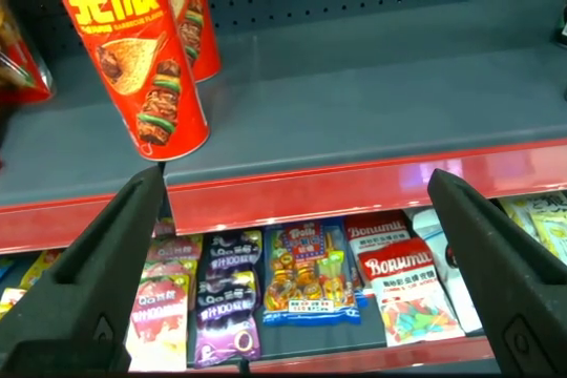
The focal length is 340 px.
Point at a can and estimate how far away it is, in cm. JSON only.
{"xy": [127, 29], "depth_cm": 20.7}
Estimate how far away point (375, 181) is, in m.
0.251
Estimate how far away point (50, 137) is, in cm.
31.8
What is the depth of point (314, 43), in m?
0.409
